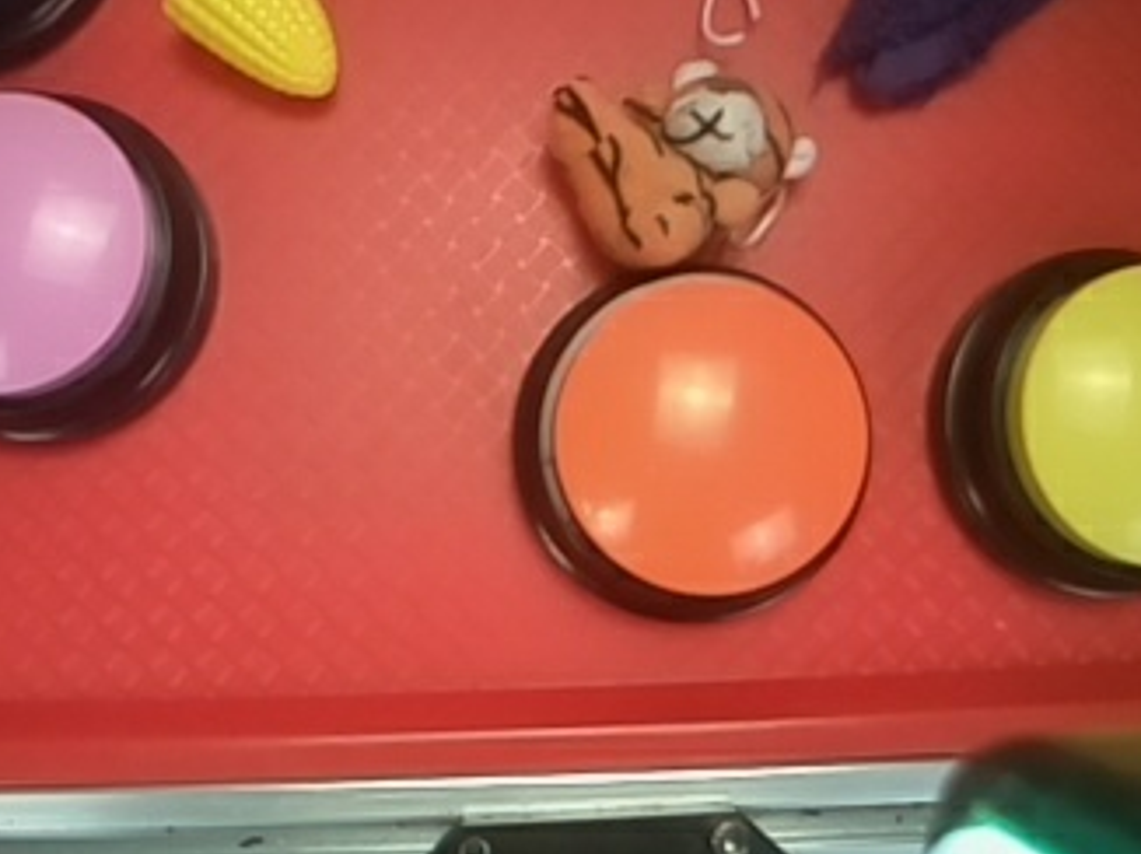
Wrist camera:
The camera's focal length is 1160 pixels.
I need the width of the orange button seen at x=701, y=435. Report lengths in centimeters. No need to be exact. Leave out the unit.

7

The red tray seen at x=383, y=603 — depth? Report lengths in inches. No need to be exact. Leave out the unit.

11

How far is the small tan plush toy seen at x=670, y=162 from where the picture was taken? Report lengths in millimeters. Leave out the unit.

265

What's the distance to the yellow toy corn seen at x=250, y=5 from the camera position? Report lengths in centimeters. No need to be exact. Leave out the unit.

27

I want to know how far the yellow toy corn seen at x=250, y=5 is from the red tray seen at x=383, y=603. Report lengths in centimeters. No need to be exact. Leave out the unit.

15

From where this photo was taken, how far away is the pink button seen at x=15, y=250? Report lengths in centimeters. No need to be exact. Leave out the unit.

25

